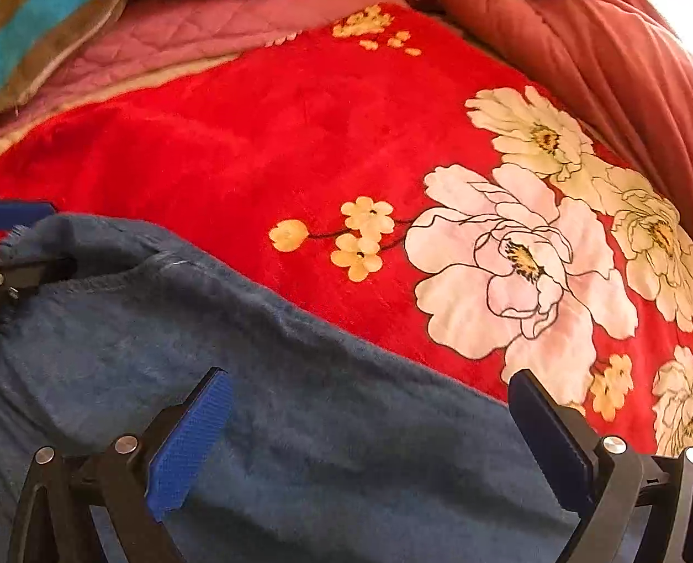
By my estimate, pixel (378,335) is 14 centimetres from the camera.
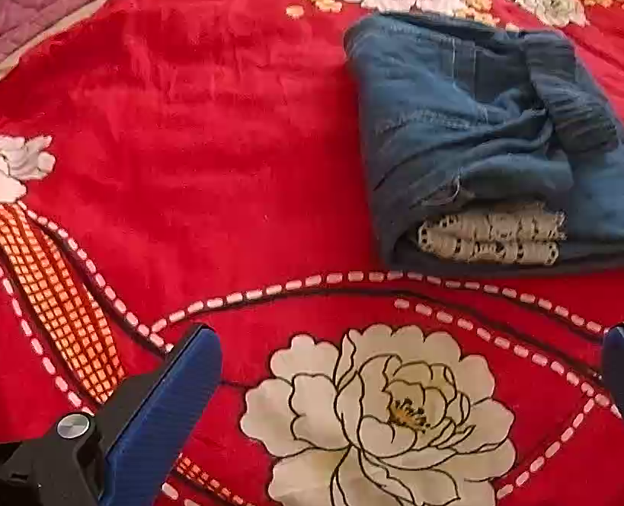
By my estimate, pixel (423,140) is 19 centimetres from the camera.
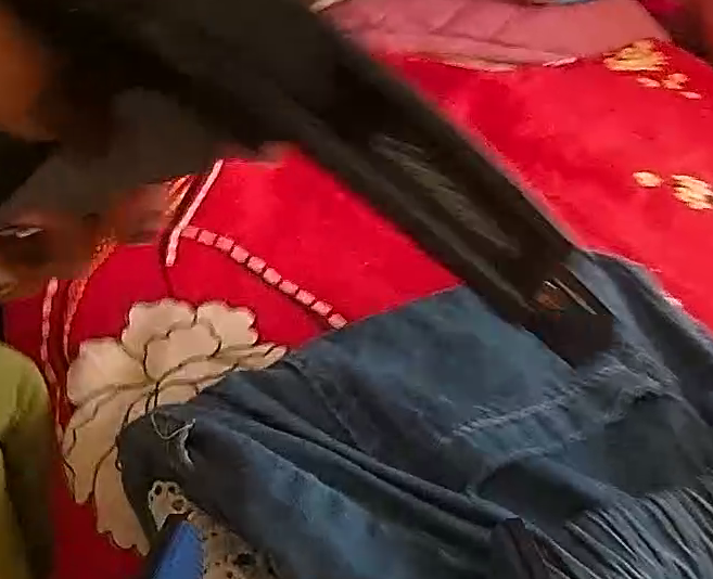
By my estimate, pixel (507,356) is 19 centimetres from the camera.
